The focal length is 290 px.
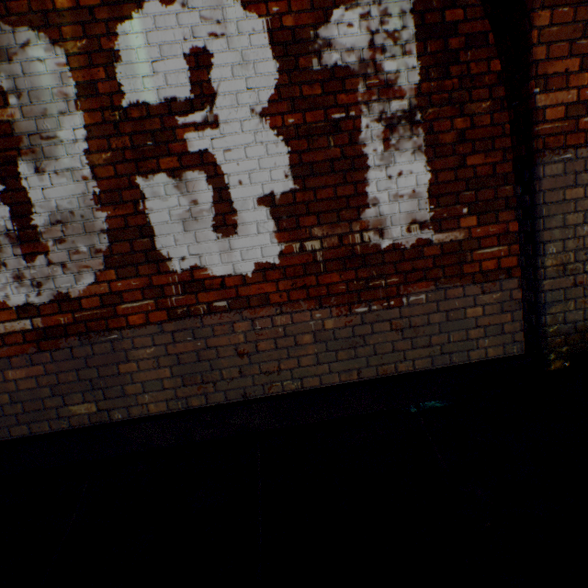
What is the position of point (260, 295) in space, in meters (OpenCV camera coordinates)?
(-0.26, 0.01, 2.31)

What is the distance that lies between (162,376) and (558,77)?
3554mm

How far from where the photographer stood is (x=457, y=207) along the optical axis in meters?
2.30

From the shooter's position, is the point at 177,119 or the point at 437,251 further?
the point at 437,251

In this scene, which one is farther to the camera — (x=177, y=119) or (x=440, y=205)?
(x=440, y=205)

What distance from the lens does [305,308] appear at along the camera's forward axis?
2340 mm

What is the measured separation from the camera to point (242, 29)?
2.06m

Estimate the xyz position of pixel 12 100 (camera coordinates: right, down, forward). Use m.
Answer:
(-1.95, -1.34, 2.04)

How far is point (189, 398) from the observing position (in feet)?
7.82

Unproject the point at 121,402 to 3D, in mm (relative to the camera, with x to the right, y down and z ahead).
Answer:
(-1380, 872, 2355)

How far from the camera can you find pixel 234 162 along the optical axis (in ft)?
7.11

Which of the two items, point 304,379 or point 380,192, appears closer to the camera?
point 380,192

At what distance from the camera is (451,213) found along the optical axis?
2309 mm

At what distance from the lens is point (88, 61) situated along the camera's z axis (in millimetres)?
2029

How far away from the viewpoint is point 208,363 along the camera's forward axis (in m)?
2.35

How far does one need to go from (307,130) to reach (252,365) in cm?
184

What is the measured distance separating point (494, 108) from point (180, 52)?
233 centimetres

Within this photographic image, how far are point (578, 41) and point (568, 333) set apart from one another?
6.64 ft

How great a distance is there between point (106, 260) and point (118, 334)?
1.89ft

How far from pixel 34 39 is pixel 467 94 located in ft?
10.1

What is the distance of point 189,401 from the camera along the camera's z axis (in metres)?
2.39
